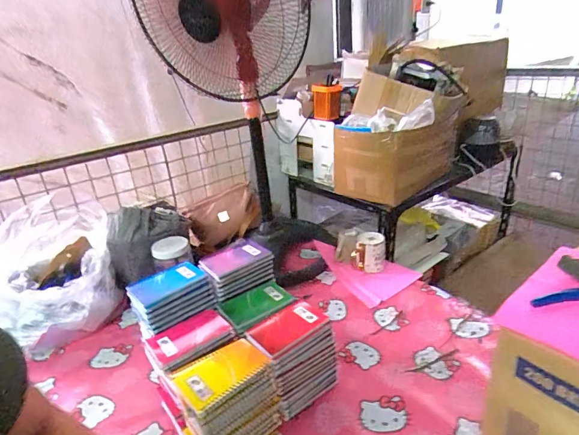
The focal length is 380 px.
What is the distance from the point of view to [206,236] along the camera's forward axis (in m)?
1.221

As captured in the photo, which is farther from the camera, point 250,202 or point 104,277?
point 250,202

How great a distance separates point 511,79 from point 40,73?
2005mm

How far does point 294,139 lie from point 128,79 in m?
1.108

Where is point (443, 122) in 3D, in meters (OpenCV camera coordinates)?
(0.502, -0.308, 1.243)

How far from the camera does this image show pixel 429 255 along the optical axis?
1304 millimetres

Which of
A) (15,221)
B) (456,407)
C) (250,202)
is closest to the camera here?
(456,407)

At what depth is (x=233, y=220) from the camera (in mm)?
1231

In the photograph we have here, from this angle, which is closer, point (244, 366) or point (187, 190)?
point (244, 366)

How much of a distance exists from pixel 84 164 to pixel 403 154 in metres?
0.875

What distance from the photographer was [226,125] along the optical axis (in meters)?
1.245

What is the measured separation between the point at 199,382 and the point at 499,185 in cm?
147.9

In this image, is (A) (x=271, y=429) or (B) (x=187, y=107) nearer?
(A) (x=271, y=429)

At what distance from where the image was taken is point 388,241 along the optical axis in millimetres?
1167

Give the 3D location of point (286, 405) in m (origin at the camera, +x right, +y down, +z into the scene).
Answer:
(-0.005, 0.330, 0.668)

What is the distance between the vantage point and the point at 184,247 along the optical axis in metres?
1.024

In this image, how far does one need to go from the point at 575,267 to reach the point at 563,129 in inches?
50.13

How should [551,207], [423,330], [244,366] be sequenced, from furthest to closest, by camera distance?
[551,207] > [423,330] > [244,366]

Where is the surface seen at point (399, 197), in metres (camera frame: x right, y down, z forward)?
(0.333, -0.059, 1.159)

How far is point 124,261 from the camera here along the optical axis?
39.75 inches

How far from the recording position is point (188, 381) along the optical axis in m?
0.578

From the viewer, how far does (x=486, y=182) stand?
5.348 ft

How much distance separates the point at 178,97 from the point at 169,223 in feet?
4.256
